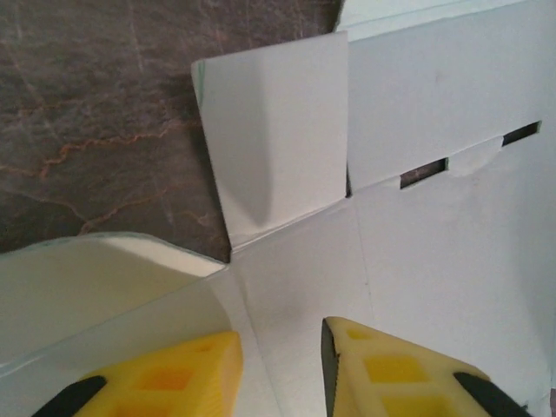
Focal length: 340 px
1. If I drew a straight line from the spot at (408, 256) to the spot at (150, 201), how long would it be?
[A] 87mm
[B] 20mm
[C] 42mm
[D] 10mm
A
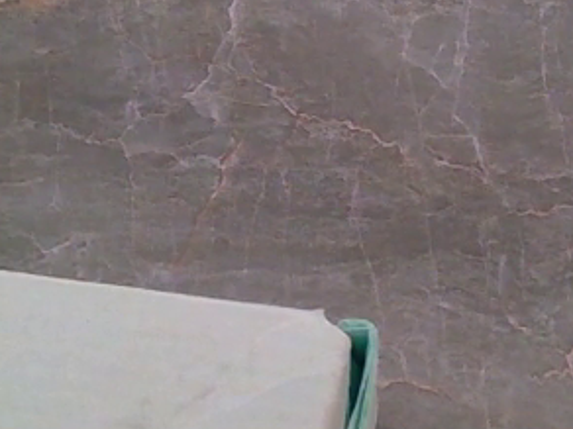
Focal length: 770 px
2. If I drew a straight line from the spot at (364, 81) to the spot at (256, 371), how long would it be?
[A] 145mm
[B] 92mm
A
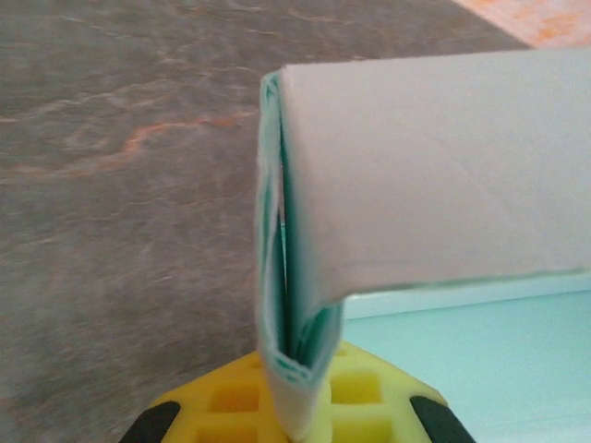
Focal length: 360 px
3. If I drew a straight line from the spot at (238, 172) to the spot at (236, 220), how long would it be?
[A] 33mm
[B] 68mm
A
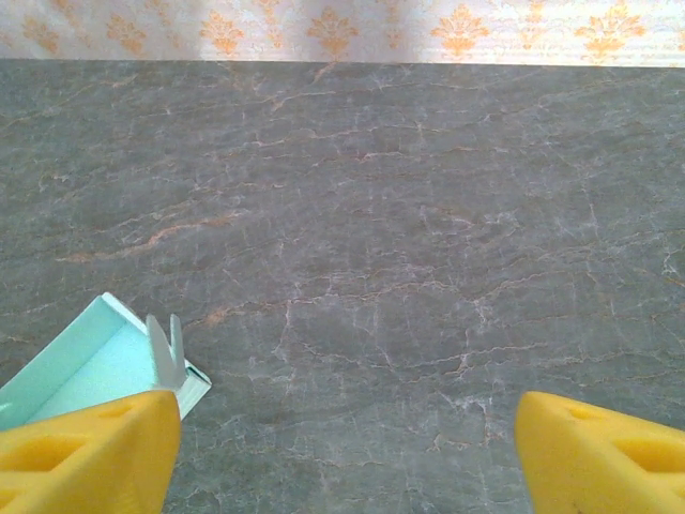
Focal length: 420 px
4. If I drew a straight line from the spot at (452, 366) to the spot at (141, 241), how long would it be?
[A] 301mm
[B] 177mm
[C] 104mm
A
